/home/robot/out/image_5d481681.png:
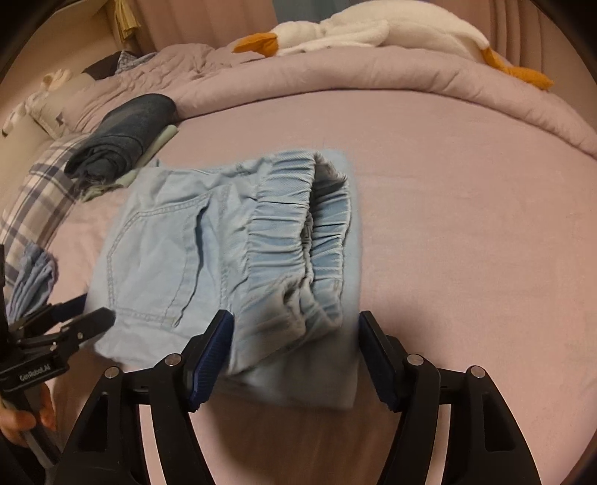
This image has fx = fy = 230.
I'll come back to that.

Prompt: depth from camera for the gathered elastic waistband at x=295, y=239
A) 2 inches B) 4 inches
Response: B) 4 inches

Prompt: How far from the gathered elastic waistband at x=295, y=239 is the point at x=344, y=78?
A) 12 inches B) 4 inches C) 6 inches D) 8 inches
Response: A) 12 inches

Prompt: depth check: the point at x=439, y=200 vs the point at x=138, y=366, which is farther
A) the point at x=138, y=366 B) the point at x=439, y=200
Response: B) the point at x=439, y=200

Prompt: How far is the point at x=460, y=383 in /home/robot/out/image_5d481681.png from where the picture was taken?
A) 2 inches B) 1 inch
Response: A) 2 inches

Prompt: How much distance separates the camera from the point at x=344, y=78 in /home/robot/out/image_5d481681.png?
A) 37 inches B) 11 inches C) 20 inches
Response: B) 11 inches

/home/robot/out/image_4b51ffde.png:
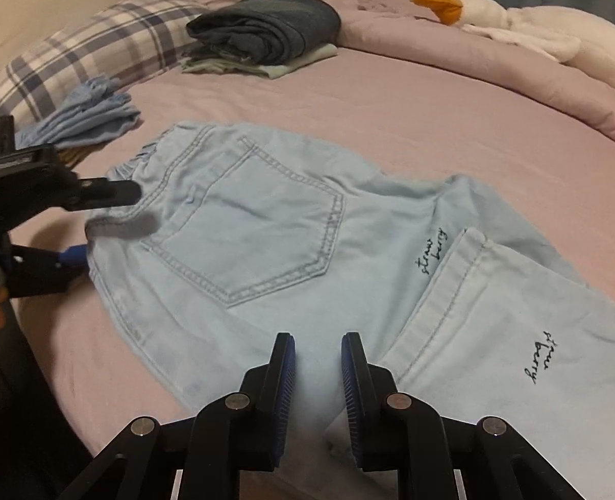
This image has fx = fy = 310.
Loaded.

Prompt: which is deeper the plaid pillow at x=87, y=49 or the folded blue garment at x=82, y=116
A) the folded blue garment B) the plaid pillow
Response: B) the plaid pillow

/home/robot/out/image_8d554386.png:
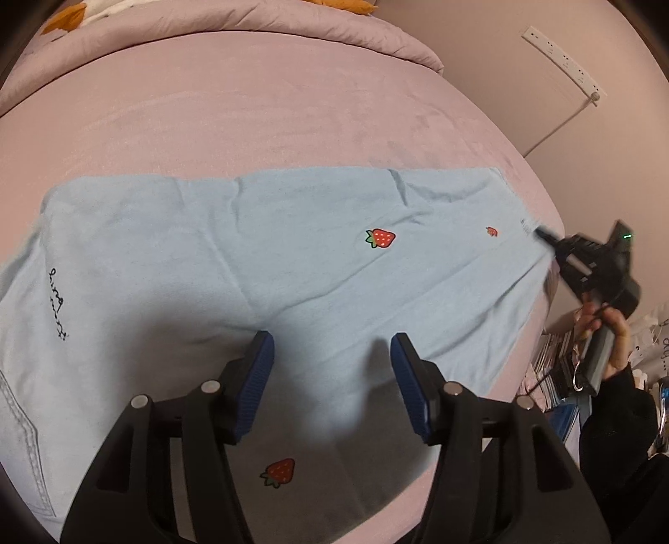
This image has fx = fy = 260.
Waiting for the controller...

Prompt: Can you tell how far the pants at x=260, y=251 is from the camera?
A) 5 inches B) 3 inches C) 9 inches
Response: A) 5 inches

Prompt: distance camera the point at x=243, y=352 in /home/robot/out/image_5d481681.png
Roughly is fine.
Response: 3 inches

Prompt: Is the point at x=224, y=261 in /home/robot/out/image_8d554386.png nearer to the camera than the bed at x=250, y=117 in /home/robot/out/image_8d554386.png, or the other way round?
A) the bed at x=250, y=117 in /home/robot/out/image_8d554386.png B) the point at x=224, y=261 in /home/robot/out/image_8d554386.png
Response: B) the point at x=224, y=261 in /home/robot/out/image_8d554386.png

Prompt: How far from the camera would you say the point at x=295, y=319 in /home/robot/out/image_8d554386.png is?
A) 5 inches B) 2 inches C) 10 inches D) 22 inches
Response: A) 5 inches

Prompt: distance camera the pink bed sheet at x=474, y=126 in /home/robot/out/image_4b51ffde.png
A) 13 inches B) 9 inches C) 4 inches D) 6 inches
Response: A) 13 inches

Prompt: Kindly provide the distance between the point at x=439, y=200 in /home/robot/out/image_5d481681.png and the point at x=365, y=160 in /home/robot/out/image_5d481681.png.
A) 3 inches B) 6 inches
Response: A) 3 inches

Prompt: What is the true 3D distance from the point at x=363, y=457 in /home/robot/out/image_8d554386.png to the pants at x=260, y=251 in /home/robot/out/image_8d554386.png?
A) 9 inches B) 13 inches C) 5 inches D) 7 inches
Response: C) 5 inches

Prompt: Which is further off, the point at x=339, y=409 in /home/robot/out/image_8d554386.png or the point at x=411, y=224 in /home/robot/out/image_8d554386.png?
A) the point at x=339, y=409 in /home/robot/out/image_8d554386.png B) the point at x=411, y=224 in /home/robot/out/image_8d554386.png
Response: B) the point at x=411, y=224 in /home/robot/out/image_8d554386.png

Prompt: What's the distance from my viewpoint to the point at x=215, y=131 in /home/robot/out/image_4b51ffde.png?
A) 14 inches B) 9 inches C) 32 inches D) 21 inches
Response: B) 9 inches

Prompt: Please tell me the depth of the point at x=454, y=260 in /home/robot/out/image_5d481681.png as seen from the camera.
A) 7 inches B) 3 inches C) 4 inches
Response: C) 4 inches

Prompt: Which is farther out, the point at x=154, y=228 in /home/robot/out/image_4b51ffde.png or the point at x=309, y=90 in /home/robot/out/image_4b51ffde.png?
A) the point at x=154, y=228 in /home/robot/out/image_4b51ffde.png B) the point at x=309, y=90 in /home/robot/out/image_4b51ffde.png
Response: B) the point at x=309, y=90 in /home/robot/out/image_4b51ffde.png

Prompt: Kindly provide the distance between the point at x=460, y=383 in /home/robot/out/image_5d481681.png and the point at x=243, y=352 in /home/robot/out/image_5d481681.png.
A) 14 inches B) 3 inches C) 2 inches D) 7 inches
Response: B) 3 inches

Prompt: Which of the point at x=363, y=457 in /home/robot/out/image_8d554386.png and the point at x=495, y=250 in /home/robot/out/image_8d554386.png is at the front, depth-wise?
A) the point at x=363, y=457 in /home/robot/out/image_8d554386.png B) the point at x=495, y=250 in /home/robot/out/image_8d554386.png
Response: A) the point at x=363, y=457 in /home/robot/out/image_8d554386.png

